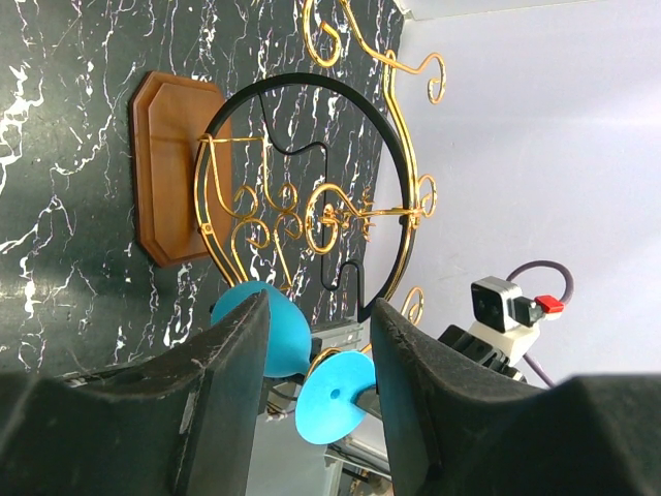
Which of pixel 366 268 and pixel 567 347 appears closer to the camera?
pixel 567 347

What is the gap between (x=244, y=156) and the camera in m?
0.570

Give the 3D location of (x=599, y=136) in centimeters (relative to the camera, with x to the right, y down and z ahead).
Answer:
(51.5, -21.2, 74.6)

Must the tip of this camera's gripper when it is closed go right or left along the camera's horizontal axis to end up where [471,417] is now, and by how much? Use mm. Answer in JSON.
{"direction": "right", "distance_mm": 19}

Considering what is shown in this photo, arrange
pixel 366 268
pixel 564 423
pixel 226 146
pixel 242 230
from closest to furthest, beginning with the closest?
pixel 564 423, pixel 226 146, pixel 242 230, pixel 366 268

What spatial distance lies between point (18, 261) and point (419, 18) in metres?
0.967

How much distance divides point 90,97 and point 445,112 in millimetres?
739

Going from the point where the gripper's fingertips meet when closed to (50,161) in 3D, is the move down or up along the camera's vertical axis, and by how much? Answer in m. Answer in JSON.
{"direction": "up", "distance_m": 0.100}

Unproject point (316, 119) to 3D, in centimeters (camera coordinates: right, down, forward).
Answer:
(-1.2, -22.8, 70.1)

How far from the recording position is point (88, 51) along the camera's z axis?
375 millimetres

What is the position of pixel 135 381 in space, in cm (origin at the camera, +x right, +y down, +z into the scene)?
(-3.2, 2.2, 6.8)

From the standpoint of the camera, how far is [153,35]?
1.397ft

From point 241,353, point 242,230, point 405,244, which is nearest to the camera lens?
point 241,353

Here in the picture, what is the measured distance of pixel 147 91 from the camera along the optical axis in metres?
0.419

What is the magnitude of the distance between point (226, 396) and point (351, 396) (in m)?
0.244

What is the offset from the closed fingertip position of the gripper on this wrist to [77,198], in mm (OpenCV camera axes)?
(-236, -69, 240)

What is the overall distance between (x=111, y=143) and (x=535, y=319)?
1.429 ft

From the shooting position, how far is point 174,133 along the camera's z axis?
1.481 feet

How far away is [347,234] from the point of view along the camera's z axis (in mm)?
865

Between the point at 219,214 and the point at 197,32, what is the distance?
21.8 cm

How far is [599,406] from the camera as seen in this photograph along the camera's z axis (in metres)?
0.031

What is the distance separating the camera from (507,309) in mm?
349

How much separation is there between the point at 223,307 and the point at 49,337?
19.7cm

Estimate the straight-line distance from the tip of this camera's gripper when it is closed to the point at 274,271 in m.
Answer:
0.526

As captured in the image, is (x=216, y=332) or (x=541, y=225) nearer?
(x=216, y=332)

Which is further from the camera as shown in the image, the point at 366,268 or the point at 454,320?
the point at 366,268

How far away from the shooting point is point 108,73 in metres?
0.394
